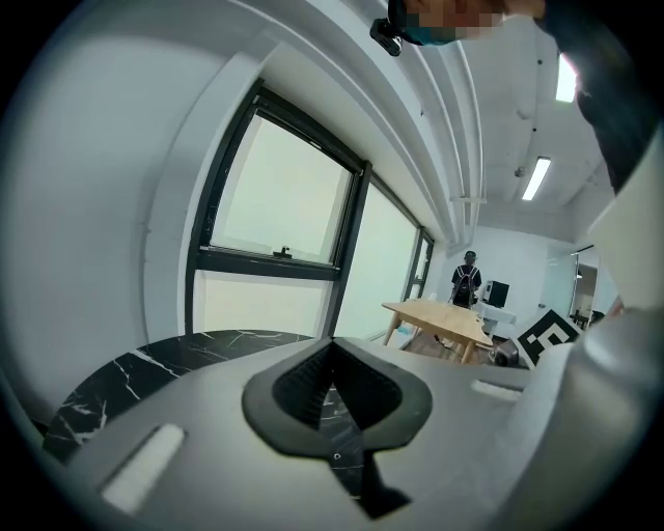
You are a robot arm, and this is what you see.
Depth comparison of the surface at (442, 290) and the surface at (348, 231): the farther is the surface at (442, 290).
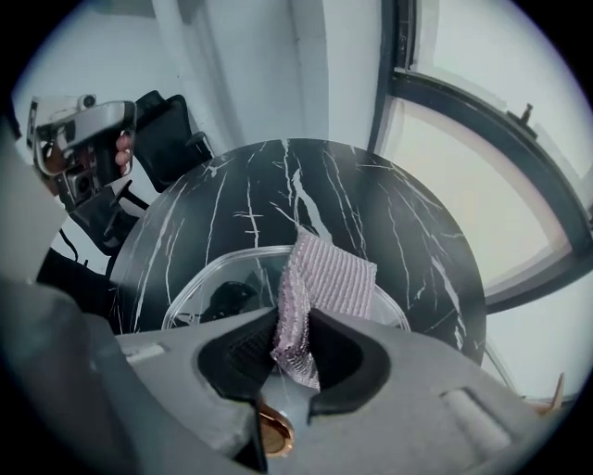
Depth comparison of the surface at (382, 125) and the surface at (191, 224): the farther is the surface at (382, 125).
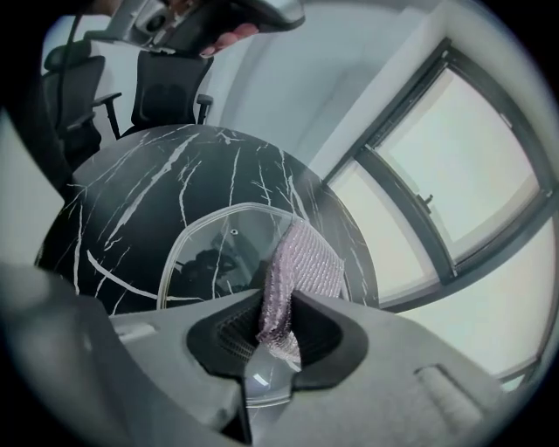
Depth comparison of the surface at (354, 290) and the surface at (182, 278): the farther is the surface at (354, 290).
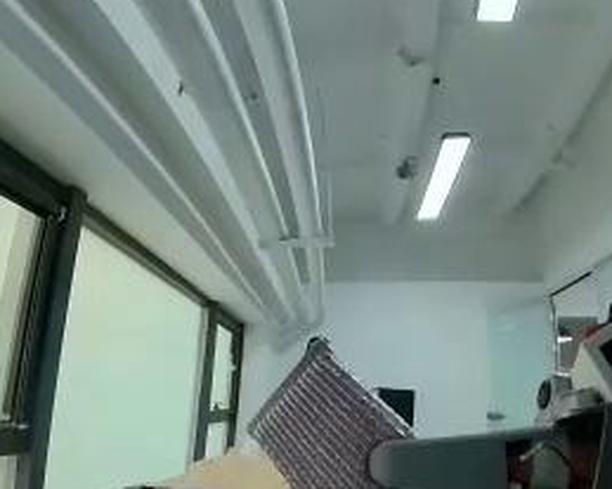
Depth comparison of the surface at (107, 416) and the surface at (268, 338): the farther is the surface at (268, 338).
